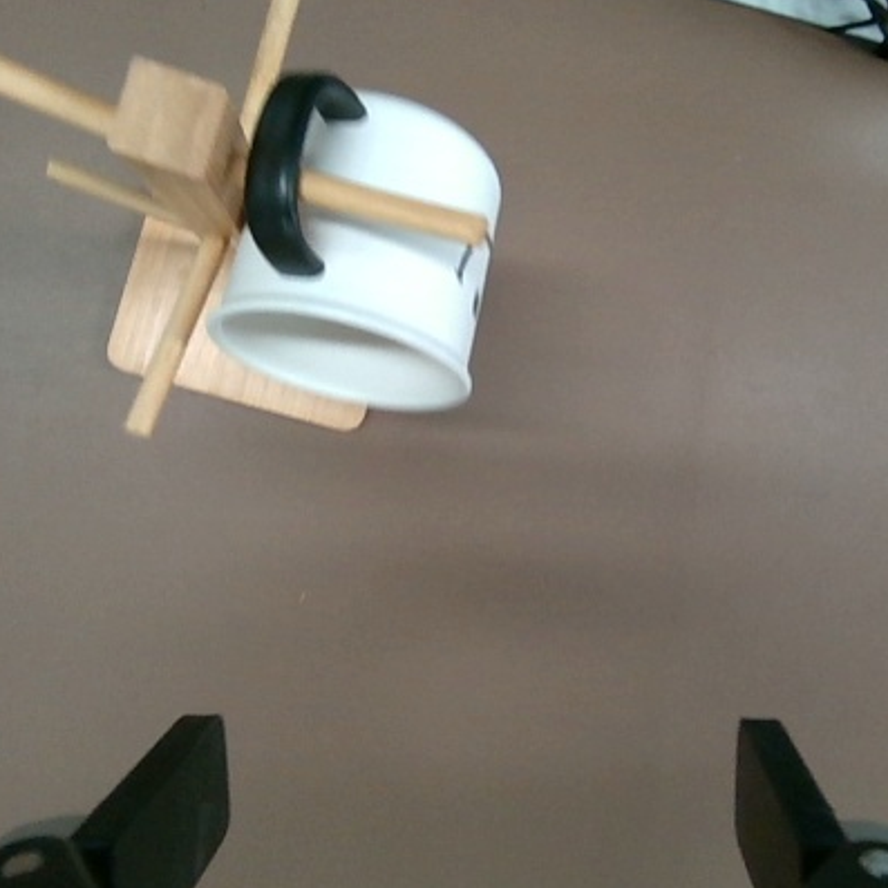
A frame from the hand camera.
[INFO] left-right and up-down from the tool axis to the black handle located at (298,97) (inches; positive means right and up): -2.3, 6.0
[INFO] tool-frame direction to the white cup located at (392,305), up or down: up
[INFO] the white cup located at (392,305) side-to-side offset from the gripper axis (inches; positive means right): -1.4
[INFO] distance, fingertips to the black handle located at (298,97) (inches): 7.5
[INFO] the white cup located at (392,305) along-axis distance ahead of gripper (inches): 4.8
